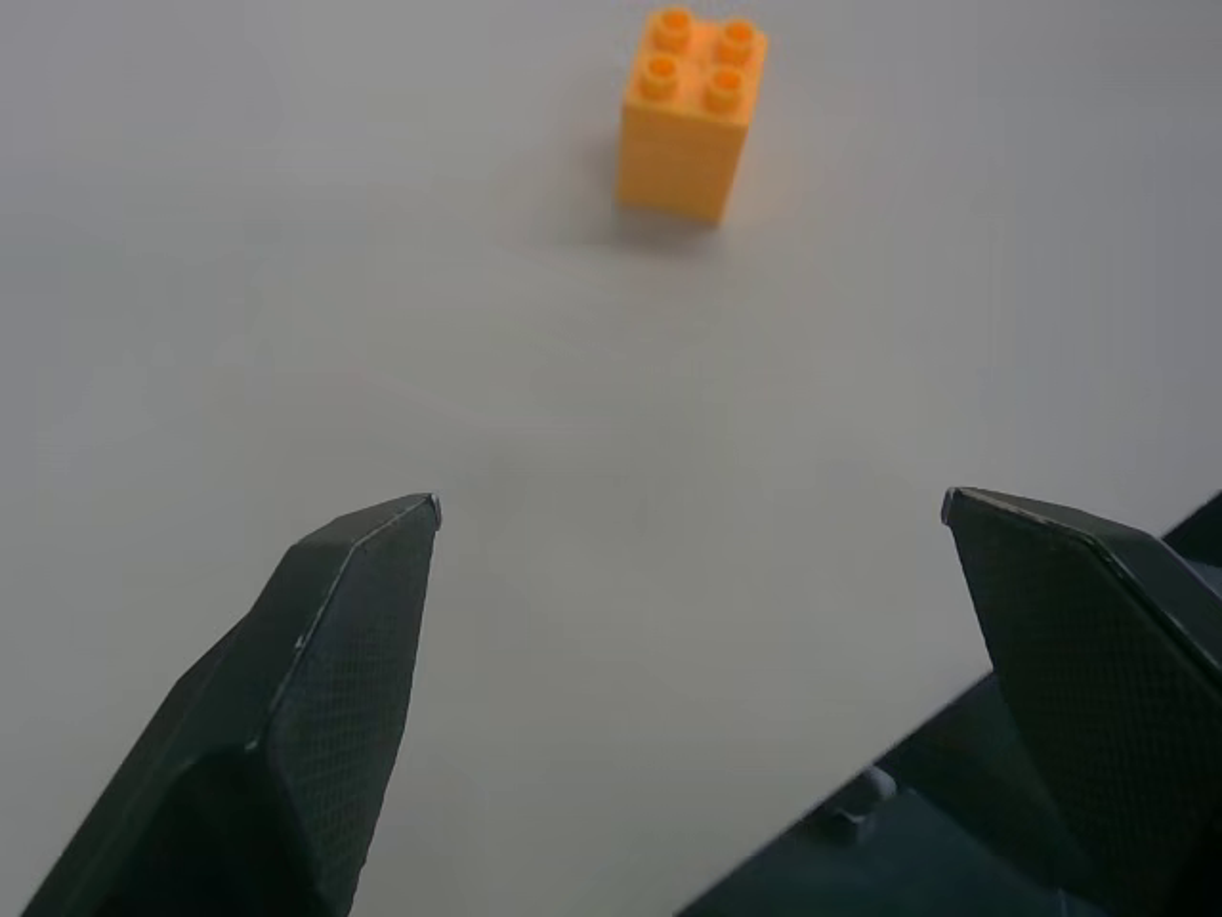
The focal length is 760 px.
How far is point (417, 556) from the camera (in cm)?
9.2
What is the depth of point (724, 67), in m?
0.191
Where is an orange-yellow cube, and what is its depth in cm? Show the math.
Location: (694, 81)
Endpoints: (623, 98), (748, 126)
Size in pixels = sqrt((748 - 623)^2 + (126 - 98)^2) = 128 px
True size ≈ 3.3 cm
Distance from the camera = focal length * true size / size in pixels = 760 * 3.3 / 128 = 19.6 cm
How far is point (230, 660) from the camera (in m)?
0.061
